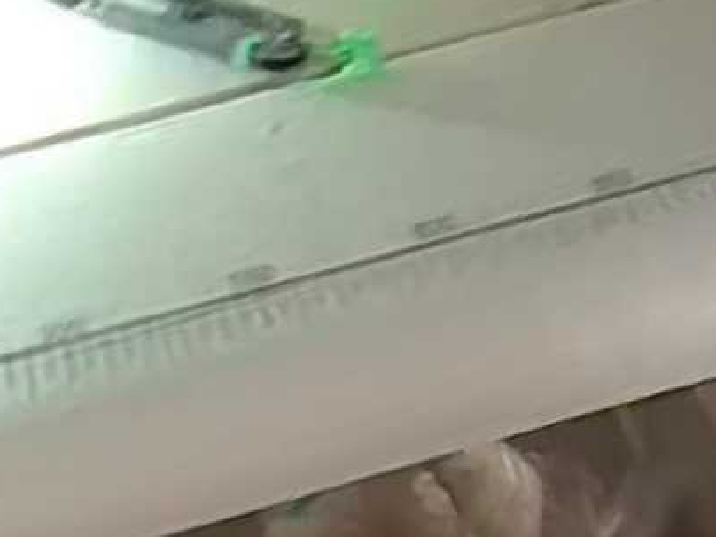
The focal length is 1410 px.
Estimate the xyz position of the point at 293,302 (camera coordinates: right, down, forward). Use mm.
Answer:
(-16, 8, 351)

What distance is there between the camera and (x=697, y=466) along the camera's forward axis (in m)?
0.96

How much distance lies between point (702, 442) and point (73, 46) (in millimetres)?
660

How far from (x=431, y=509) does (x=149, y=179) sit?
0.18 metres

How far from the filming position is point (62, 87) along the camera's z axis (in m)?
0.40

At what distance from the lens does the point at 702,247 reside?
380 millimetres

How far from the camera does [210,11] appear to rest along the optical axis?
0.41 m

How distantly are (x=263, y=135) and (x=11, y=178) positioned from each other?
70mm

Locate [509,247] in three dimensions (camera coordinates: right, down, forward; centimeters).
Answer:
(3.8, -0.5, 36.4)

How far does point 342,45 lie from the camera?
1.296 feet

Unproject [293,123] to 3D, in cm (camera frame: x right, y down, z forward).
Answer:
(-1.8, -4.0, 39.3)

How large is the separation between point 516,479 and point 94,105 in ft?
0.72

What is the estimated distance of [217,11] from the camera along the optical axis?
40.5 centimetres

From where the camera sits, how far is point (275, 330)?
35.0 cm

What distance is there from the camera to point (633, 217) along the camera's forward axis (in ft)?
1.23

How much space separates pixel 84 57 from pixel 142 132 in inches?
1.25

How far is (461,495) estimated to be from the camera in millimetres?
516
